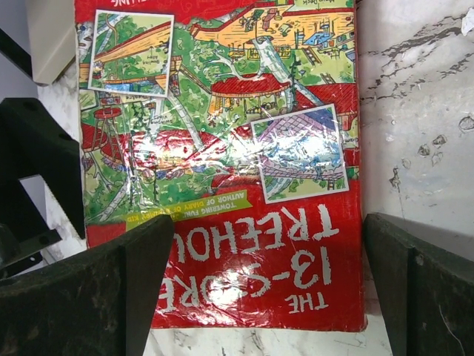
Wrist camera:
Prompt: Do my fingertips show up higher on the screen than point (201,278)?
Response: Yes.

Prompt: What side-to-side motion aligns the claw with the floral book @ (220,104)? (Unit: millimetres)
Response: 21 millimetres to the left, approximately.

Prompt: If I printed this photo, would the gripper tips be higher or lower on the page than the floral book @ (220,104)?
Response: The gripper tips are lower in the photo.

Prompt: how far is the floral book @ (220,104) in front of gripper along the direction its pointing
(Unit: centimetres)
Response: 4 centimetres forward.

